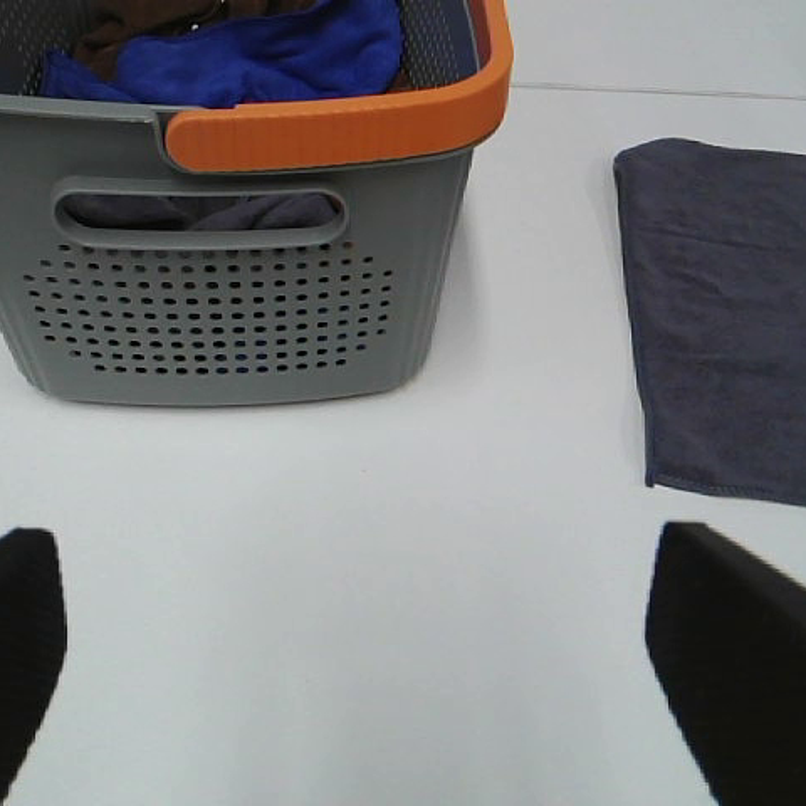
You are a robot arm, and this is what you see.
TCP advance needed to reach the grey perforated basket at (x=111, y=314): 27.5 cm
lateral gap from the fingertips to the grey perforated basket: 11.1 cm left
